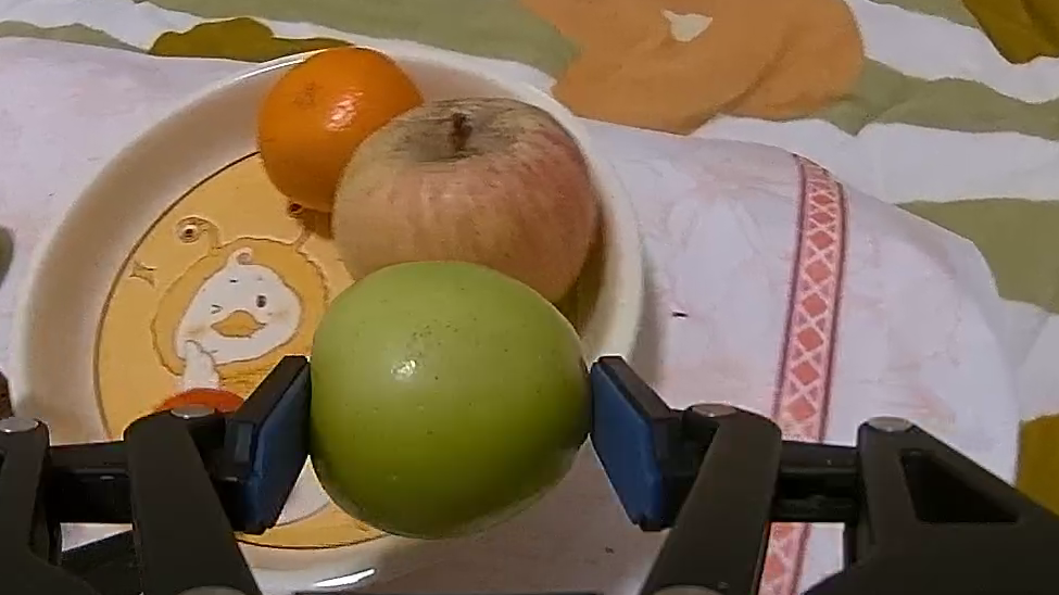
For the cream plate seen at (177, 222) to get to the large green apple seen at (449, 383), it must be dragged across the image to the right.
The way the large green apple seen at (449, 383) must go, vertically in the frame, to land at the cream plate seen at (177, 222) is up.
Considering only the image's vertical axis, the way the mandarin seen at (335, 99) lies from the large green apple seen at (449, 383) is up.
In the photo, the cream plate seen at (177, 222) appears, relative to the pale red-yellow apple seen at (486, 182), more to the left.
Horizontal centring requires the mandarin to move toward the right.
